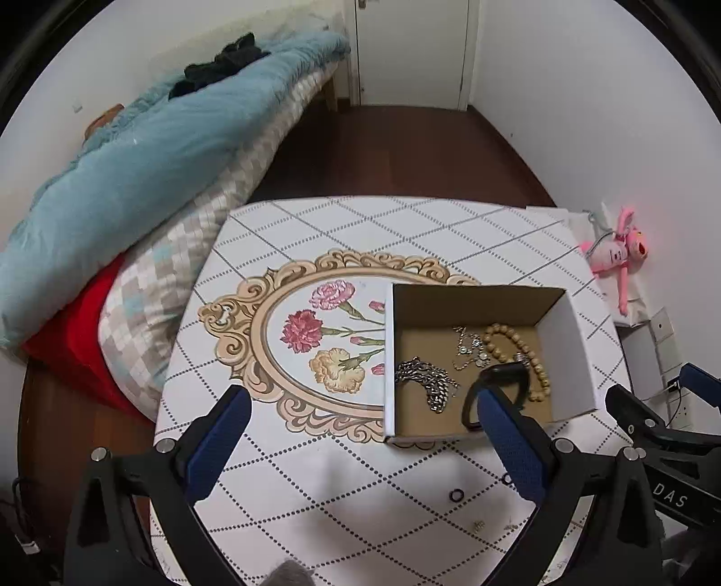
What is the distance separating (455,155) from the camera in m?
1.306

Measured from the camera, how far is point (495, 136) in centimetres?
141.0

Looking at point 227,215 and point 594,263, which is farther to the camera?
point 594,263

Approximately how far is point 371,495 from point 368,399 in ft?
0.296

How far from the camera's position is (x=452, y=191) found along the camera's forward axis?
112.0 centimetres

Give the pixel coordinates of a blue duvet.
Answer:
(134, 167)

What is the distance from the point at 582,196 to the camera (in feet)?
2.504

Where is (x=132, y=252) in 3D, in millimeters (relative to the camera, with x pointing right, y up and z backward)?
(-353, 82, -307)

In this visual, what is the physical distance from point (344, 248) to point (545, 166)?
4.111ft

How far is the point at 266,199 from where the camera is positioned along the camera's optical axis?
111.5 centimetres

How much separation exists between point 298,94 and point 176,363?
1017 mm

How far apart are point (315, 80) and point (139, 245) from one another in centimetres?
111.7

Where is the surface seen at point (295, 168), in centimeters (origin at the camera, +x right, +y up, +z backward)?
(-34.1, 69.2, -124.4)

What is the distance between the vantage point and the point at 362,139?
1406 mm

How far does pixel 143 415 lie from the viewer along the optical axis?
12.61 inches

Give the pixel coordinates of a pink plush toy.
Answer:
[617,253]

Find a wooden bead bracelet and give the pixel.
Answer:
[525, 350]

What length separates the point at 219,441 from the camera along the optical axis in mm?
76

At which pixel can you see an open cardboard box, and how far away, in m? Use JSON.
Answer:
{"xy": [563, 356], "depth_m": 0.214}

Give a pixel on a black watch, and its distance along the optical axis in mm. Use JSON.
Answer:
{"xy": [504, 374], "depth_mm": 218}

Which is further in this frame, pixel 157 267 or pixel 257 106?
pixel 257 106

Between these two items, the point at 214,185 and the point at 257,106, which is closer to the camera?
the point at 214,185

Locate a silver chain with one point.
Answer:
[428, 381]
